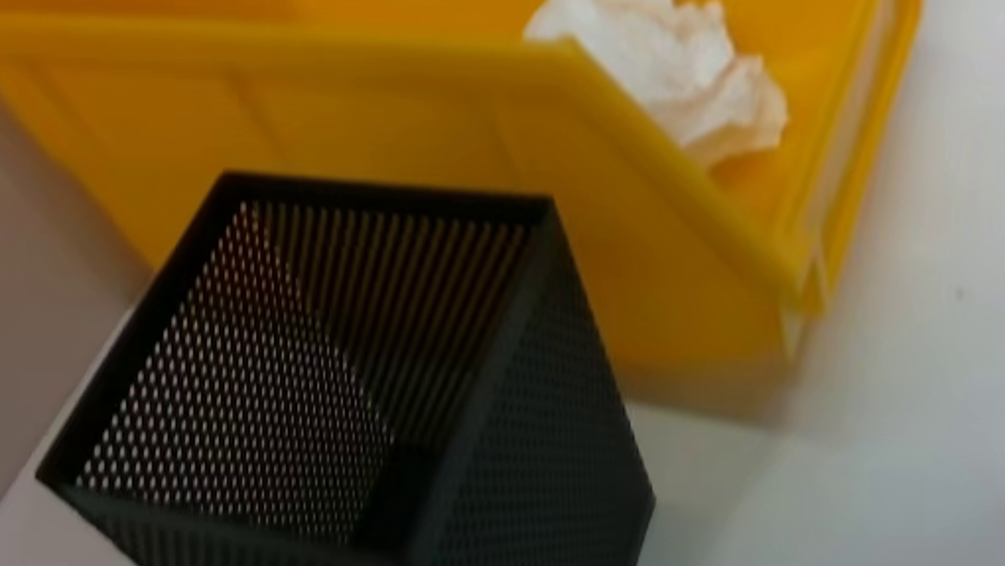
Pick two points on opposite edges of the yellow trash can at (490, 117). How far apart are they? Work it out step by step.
Physical size ≈ 22.3 cm
Edge pixels: (16, 117), (885, 117)
Apparent size = 885 - 16 = 869 px
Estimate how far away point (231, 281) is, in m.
0.239
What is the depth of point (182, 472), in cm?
23.3
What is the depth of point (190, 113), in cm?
28.2
